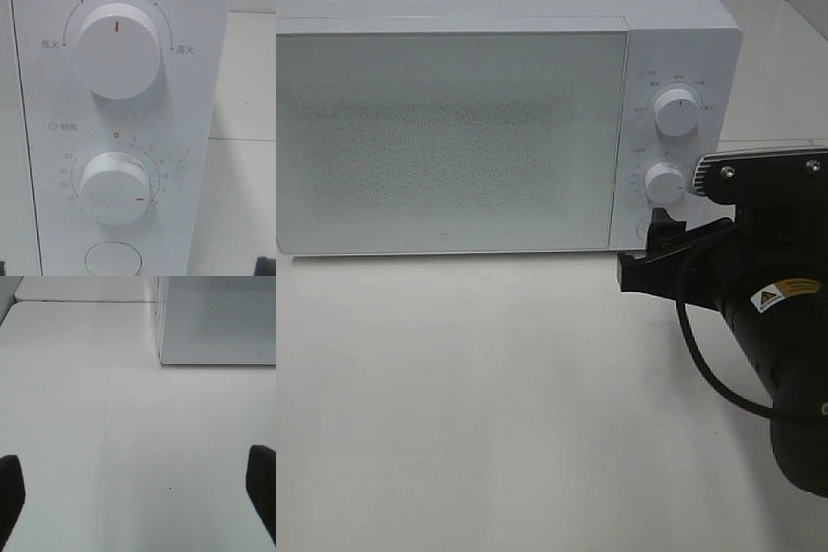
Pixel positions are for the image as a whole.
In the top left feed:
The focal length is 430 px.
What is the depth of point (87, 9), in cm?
18.4
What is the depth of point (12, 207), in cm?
24.6
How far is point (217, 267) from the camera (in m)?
0.331
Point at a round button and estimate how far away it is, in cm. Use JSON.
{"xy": [113, 262], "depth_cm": 26.7}
